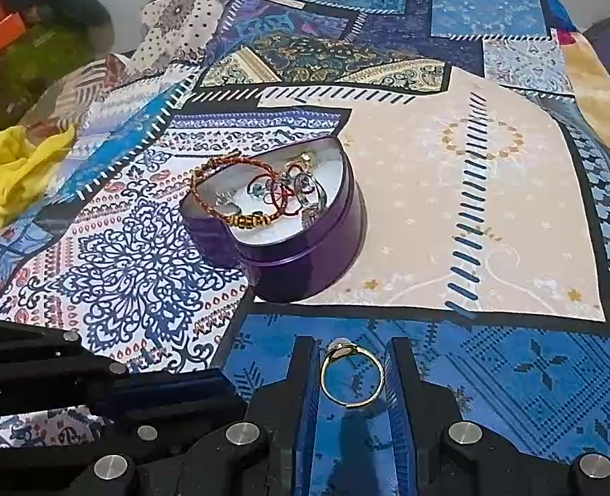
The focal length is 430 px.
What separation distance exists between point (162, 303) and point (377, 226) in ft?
0.414

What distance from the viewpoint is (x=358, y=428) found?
0.147 meters

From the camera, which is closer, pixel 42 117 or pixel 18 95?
pixel 42 117

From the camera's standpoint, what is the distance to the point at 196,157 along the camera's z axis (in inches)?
13.54

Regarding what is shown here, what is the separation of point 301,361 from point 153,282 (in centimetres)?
16.4

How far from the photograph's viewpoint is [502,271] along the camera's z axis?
177mm

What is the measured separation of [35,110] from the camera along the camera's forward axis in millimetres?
1113

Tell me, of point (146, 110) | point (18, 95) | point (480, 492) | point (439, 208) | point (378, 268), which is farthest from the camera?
point (18, 95)

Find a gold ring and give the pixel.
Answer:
(351, 378)

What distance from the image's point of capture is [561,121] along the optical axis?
0.286 m

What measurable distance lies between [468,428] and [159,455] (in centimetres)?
9.9

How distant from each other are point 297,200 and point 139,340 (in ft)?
0.382

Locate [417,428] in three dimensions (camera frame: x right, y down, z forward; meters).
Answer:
(0.022, 0.037, 0.079)

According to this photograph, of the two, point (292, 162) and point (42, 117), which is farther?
point (42, 117)

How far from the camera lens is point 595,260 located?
6.68 inches

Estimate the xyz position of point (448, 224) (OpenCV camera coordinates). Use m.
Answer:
(0.073, -0.012, 0.211)

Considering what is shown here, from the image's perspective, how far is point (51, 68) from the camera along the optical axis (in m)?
1.415

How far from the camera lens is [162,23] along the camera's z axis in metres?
0.665
